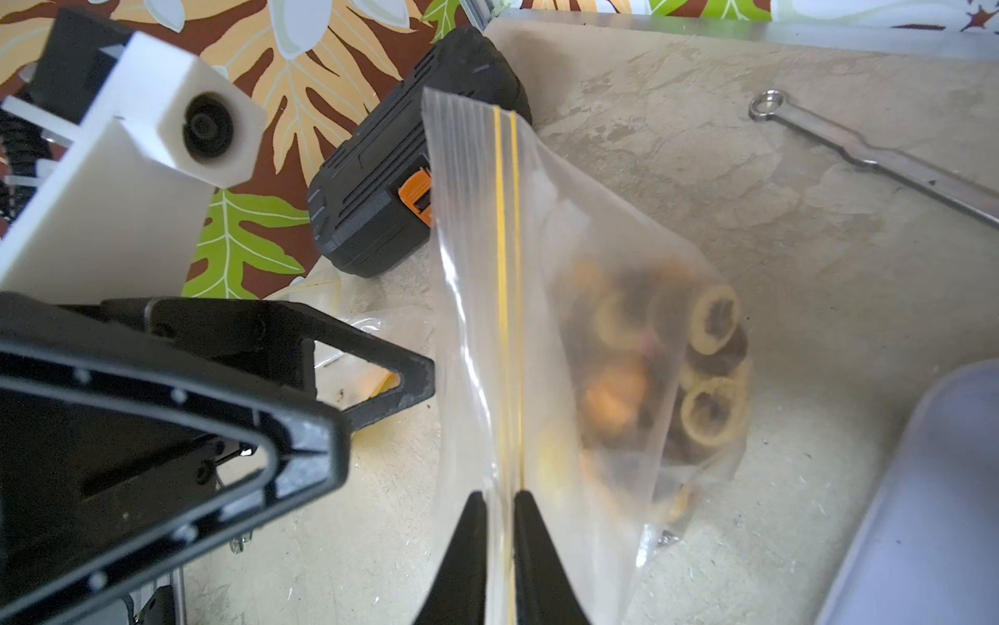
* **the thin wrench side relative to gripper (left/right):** right
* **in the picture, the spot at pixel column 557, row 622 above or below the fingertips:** below
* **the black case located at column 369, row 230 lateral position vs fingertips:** left: 122mm
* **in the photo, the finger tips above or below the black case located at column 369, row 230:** below
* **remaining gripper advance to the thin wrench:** 172mm
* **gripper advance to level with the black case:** 261mm
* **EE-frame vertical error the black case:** up: 4mm
